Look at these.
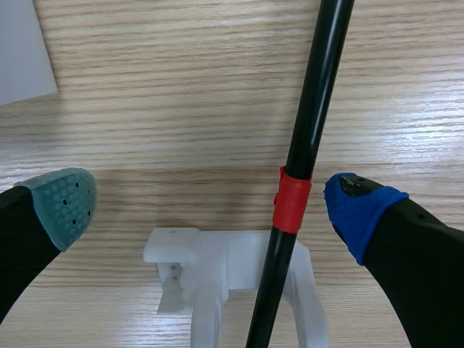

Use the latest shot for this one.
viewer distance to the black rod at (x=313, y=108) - 11.1 centimeters
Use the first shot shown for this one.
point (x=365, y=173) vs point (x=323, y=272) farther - Point (x=323, y=272)
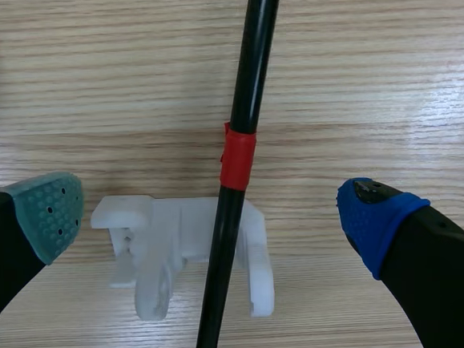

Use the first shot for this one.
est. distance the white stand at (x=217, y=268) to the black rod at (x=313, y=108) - 9.0 centimeters
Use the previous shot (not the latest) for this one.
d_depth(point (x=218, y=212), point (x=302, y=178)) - 4.1 centimeters
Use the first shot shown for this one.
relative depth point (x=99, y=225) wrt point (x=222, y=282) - 2.3 centimeters
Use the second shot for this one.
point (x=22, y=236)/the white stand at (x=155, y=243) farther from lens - The white stand at (x=155, y=243)
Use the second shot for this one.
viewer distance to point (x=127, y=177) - 17.1 centimeters
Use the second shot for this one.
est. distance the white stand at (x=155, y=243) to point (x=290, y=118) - 9.0 centimeters
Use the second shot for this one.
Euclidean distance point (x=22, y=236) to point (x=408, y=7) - 17.2 centimeters
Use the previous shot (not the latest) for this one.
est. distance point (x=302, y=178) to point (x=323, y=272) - 8.8 centimeters
